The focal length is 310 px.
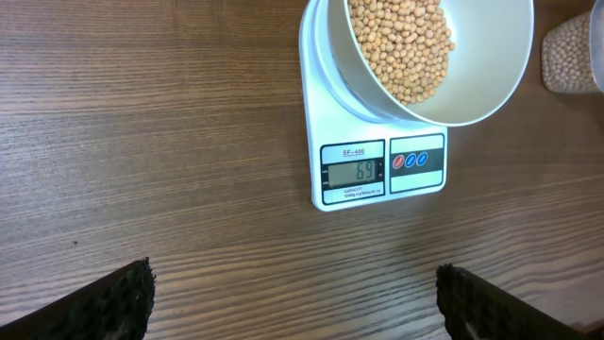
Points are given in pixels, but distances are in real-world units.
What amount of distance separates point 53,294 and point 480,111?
0.35 metres

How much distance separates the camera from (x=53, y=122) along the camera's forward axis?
22.1 centimetres

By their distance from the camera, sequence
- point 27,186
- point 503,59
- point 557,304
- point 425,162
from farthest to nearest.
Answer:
point 557,304 → point 425,162 → point 503,59 → point 27,186

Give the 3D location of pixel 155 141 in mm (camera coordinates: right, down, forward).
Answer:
(-118, -24, 244)

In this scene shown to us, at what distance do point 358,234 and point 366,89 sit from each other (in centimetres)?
15.5

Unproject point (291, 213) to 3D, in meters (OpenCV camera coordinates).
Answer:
(-0.011, 0.040, 0.284)

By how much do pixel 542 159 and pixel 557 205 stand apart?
7.0cm

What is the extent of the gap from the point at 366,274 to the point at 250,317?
121 millimetres

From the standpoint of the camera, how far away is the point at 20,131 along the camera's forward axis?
21.5 cm

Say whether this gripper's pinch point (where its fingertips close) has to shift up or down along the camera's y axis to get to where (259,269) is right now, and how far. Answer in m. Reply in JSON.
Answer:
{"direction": "down", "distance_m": 0.055}

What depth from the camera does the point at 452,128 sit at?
0.34 metres

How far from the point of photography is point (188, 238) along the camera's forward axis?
0.26 m

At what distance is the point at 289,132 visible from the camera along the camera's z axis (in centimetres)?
28.1

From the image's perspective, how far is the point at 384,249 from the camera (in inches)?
12.56

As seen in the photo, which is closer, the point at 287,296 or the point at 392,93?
the point at 392,93

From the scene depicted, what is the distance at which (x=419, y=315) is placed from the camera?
0.34 metres

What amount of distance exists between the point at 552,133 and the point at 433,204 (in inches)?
8.44

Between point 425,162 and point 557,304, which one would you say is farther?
point 557,304

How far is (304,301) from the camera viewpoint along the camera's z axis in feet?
0.95

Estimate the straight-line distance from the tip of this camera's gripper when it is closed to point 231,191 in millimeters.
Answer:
181

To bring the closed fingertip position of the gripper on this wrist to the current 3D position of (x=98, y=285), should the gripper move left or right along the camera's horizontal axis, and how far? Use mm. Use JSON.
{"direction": "left", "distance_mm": 49}

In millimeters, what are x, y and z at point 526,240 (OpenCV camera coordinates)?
(288, 89, 391)

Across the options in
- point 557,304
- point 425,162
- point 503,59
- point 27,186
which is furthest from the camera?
point 557,304

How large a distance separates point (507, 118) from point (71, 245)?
0.46m

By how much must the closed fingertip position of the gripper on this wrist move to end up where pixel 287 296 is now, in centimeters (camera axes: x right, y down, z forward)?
(-1.3, 8.3, 19.0)

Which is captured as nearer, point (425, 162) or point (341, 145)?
point (341, 145)

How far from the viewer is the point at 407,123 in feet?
0.97
